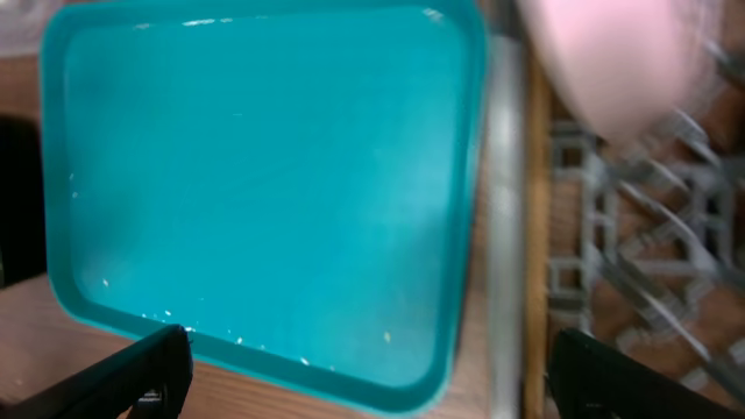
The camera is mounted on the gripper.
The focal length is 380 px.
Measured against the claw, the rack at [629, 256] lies right.
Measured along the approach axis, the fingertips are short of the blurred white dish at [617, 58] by 2.7cm.
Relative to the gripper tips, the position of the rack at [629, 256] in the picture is higher.
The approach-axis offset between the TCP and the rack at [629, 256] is 11.4cm.
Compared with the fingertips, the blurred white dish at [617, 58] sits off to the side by 6.1cm to the right.
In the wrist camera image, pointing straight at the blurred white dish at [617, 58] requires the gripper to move up.
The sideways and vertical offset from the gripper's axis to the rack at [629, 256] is 14.9cm to the right and 4.4cm down.
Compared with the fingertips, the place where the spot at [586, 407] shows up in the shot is lower.
